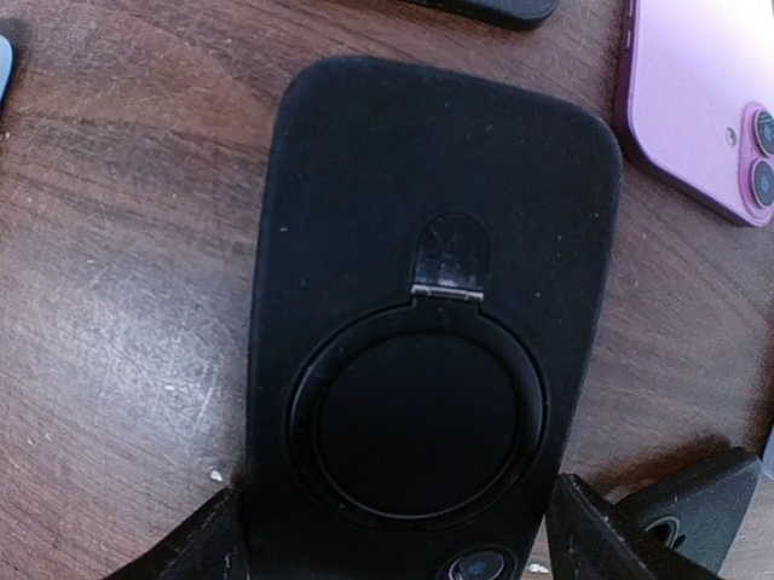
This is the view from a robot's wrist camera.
How far must I push the gripper forward so the fingertips line up with the black case at x=442, y=204?

Looks like 1.4 centimetres.

How far must I push the gripper forward so the fingertips line up with the pink phone at x=694, y=99?

Looks like 3.7 centimetres.

Does the end effector have to travel left to line up with the pink phone at x=694, y=99?

no

